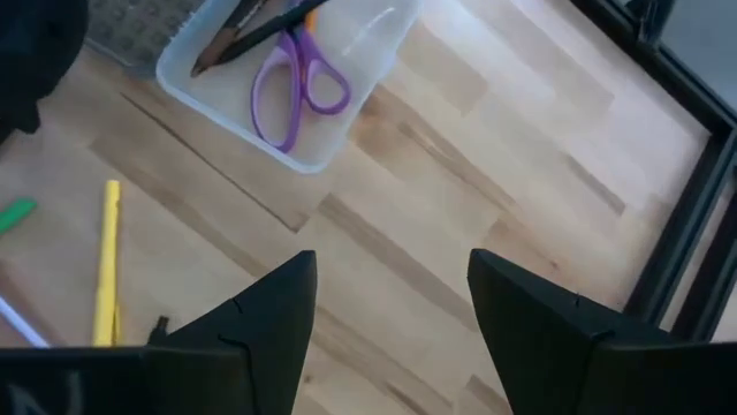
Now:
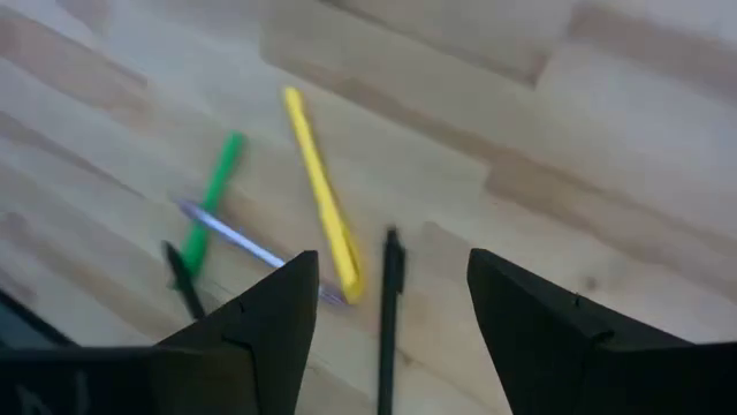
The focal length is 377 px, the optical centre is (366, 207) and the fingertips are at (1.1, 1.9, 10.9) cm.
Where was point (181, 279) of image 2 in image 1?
out of view
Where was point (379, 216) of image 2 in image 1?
[156, 304]
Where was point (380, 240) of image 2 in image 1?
[151, 326]
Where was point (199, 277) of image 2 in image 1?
out of view
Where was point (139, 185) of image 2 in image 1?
out of view
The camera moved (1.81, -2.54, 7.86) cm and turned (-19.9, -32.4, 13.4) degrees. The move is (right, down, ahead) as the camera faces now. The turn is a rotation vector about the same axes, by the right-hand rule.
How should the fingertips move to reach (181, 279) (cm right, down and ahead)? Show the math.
Same point in image 1: out of view, so can't triangulate
Depth by eye: about 28.9 cm
Right of the camera = (x - centre x) * depth / focal length = (181 - 366) * 28.9 / 377 = -14.2 cm
Down from the camera = (y - centre y) * depth / focal length = (279 - 207) * 28.9 / 377 = 5.5 cm
Offset = (right, down, depth) - fingertips = (-14.2, 5.5, 28.9) - (1.1, 1.9, 10.9) = (-15.3, 3.6, 18.0) cm
Would the fingertips close on that exact spot? no
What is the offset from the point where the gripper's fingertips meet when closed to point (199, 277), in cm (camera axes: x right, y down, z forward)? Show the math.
Same point in image 1: out of view, so can't triangulate
Depth by eye: about 29.4 cm
Right of the camera = (x - centre x) * depth / focal length = (199 - 366) * 29.4 / 377 = -13.0 cm
Down from the camera = (y - centre y) * depth / focal length = (277 - 207) * 29.4 / 377 = 5.5 cm
Offset = (right, down, depth) - fingertips = (-13.0, 5.5, 29.4) - (1.1, 1.9, 10.9) = (-14.1, 3.6, 18.5) cm
Would the fingertips close on that exact spot? no
